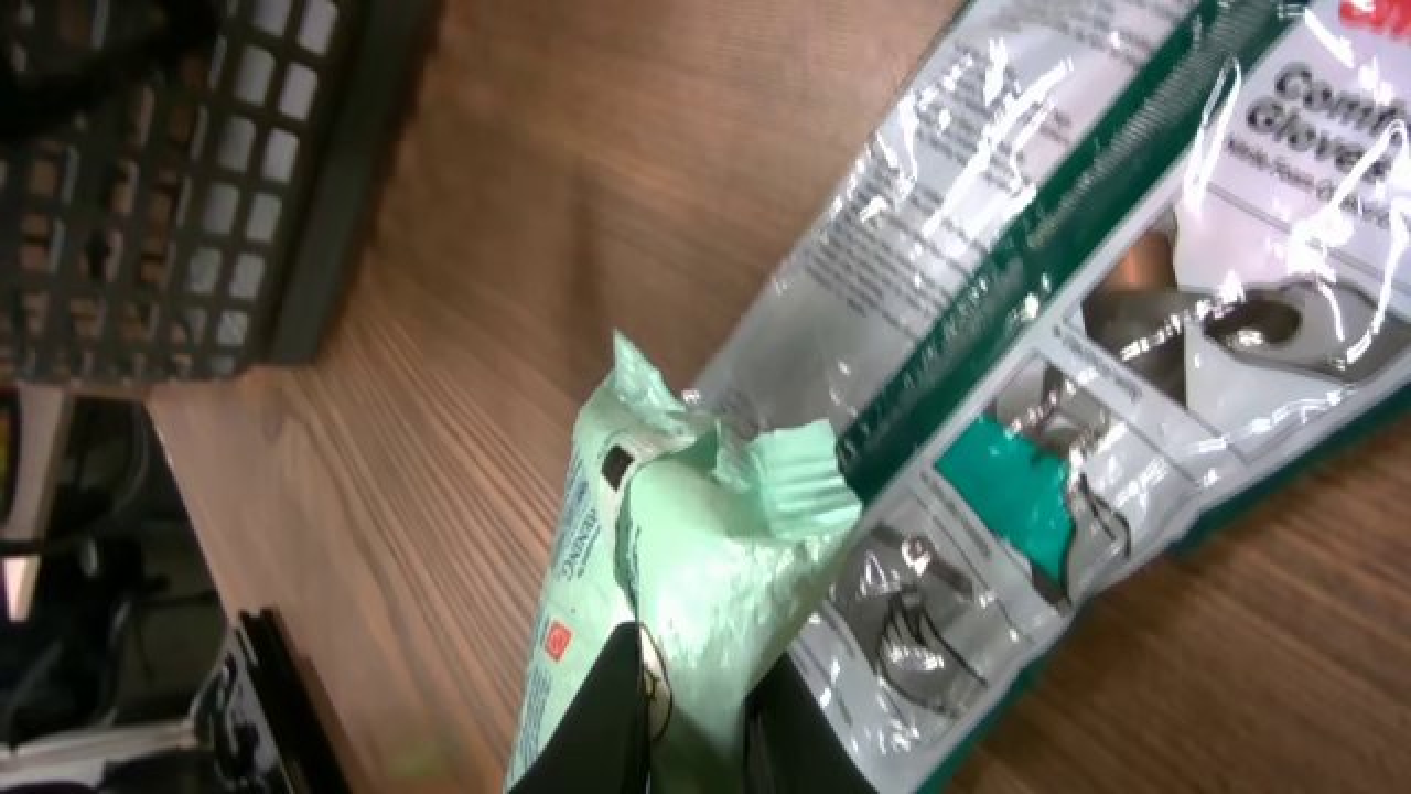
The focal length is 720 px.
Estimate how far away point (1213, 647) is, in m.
0.15
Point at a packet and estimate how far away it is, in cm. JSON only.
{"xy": [1081, 312], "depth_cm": 16.3}
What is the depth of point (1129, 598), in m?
0.16
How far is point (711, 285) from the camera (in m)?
0.25
